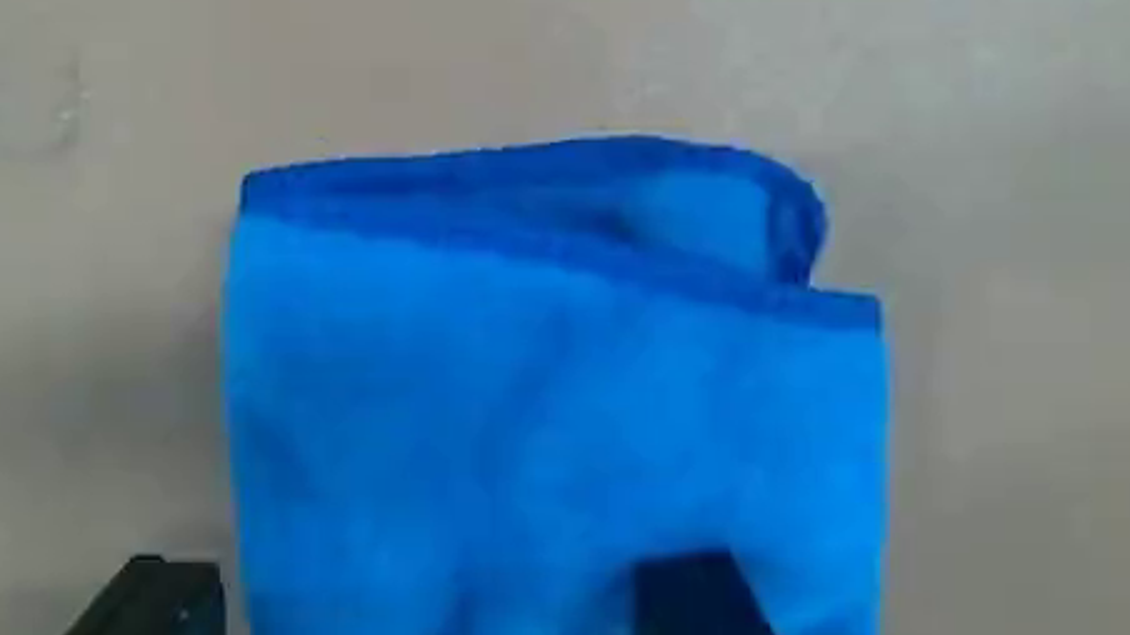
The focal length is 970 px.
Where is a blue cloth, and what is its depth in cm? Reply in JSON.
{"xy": [556, 488], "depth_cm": 14.3}
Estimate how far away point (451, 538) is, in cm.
14.5
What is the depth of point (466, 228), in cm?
14.2
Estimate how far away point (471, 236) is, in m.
0.141
